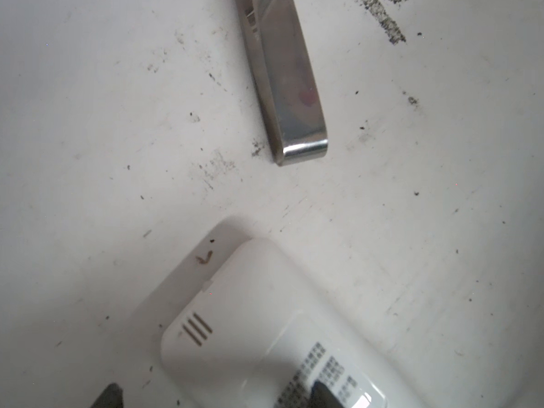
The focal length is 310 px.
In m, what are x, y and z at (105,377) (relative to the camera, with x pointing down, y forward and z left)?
(0.056, 0.094, 0.057)

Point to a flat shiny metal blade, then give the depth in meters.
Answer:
(284, 72), 0.129 meters

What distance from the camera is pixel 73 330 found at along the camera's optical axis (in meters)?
0.094

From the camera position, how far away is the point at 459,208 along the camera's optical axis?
16.1 centimetres

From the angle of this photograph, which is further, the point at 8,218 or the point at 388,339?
the point at 388,339

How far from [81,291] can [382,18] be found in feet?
0.612

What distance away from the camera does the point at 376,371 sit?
0.362ft

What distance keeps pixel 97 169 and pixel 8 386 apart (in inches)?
2.95

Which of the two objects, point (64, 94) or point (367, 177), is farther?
point (367, 177)

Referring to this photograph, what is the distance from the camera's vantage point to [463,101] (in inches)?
7.07

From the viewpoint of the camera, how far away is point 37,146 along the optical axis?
0.338 feet

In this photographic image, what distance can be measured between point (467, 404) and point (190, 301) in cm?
11.8

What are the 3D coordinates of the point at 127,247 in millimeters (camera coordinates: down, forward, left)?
(15, 106, 54)

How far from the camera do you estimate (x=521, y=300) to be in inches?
6.26

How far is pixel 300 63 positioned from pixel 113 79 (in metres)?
0.076

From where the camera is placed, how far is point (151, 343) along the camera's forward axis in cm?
10.2

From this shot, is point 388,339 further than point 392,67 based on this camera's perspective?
No

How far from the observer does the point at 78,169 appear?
106 millimetres
